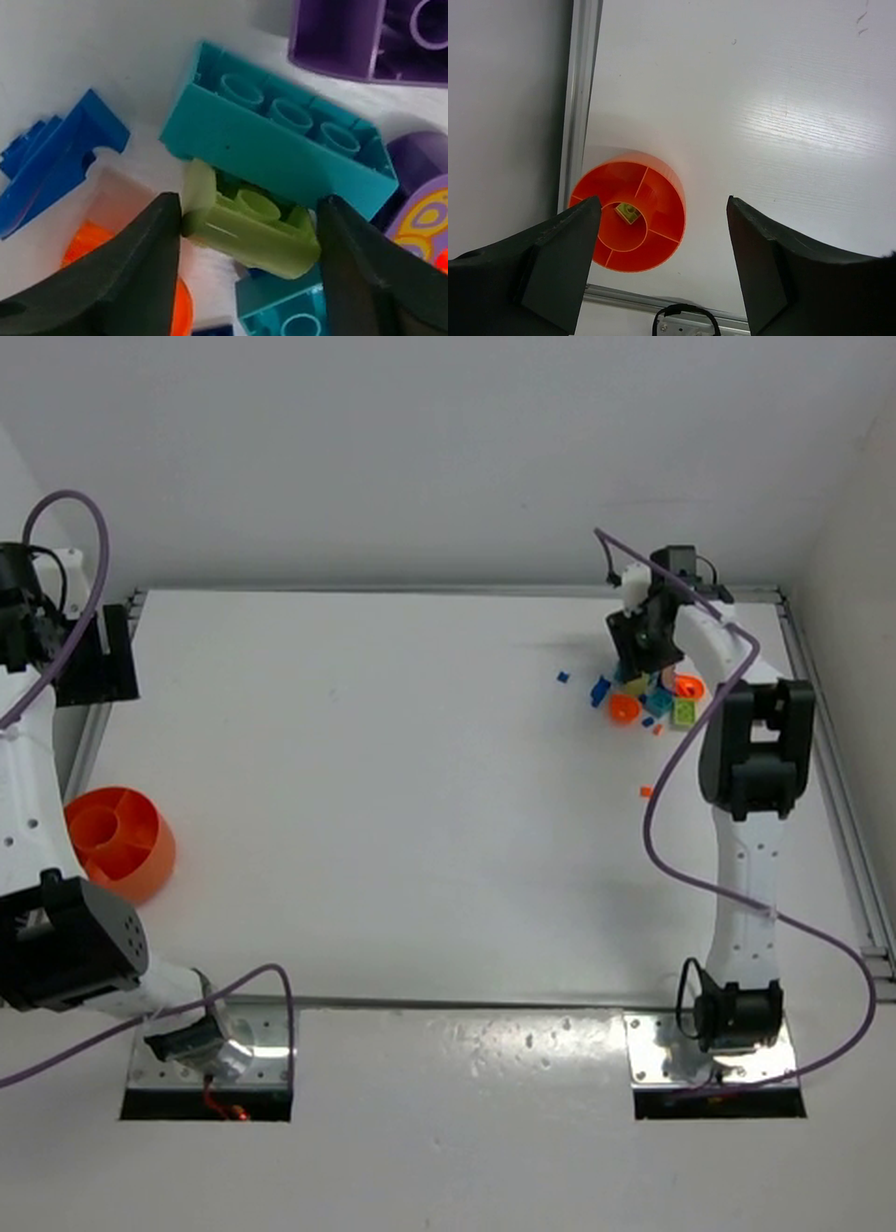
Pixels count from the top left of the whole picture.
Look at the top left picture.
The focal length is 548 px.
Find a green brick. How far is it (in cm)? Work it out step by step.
Pixel: (248, 219)
Edge pixels: (231, 257), (259, 193)
Apparent size = √((259 - 231)² + (257 - 193)²) = 70 px
Real size ≈ 1.8 cm
Distance = focal length × real size / apparent size = 548 × 1.8 / 70 = 14.1 cm
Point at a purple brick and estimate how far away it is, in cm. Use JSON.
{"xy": [410, 14], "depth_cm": 13.0}
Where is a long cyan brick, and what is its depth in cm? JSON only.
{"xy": [276, 129], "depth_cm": 14.0}
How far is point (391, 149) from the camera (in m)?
0.178
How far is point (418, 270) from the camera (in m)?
0.091
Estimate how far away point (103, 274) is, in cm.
8.9
